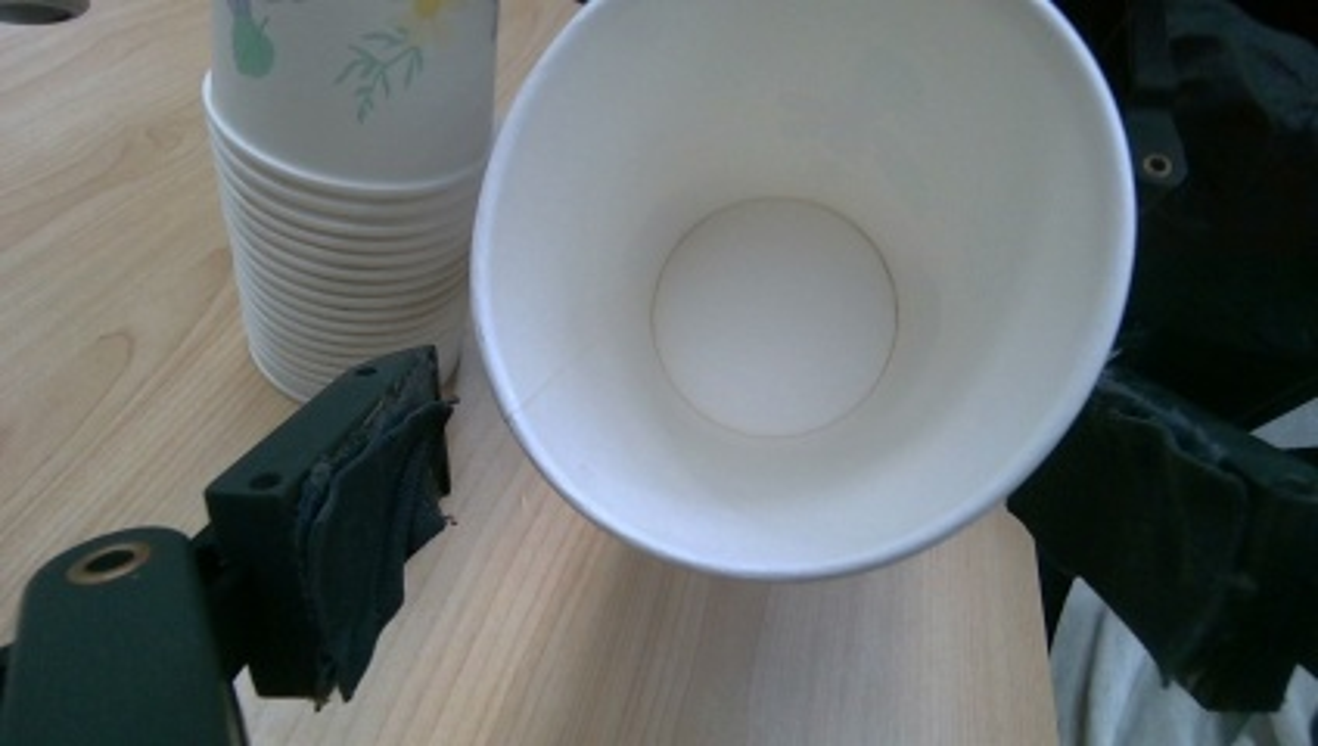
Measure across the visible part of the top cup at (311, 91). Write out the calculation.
Real span ~ 6.3 cm
Edges: (212, 91), (492, 91)
Span in pixels = 492 - 212 = 280 px
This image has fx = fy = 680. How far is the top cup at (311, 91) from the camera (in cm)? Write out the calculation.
Distance = focal length * real span / span in pixels = 680 * 6.3 / 280 = 15.3 cm
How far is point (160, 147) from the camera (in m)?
0.27
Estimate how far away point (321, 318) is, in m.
0.19
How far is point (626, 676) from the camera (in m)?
0.20
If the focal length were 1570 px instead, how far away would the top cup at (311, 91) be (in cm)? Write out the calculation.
Distance = focal length * real span / span in pixels = 1570 * 6.3 / 280 = 35.3 cm
